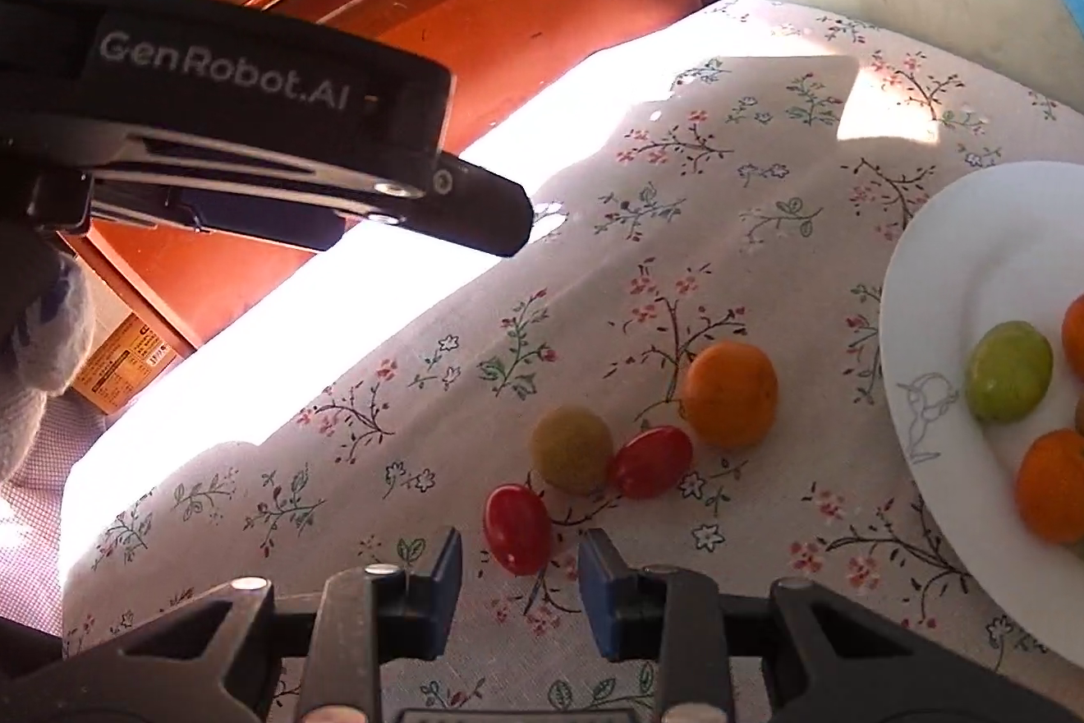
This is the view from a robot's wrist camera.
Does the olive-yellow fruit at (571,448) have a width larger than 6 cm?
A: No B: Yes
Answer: A
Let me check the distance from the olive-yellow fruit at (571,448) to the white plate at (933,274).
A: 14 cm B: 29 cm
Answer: A
